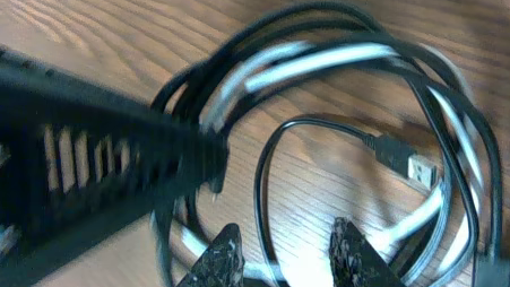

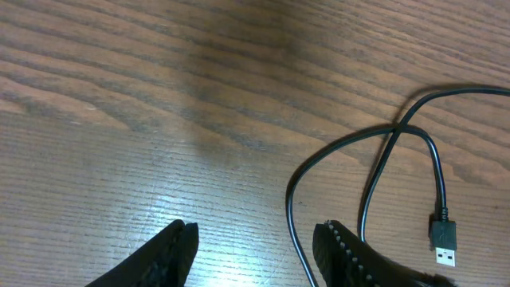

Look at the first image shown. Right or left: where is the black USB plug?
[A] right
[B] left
[A] right
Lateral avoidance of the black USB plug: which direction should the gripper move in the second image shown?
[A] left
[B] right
[A] left
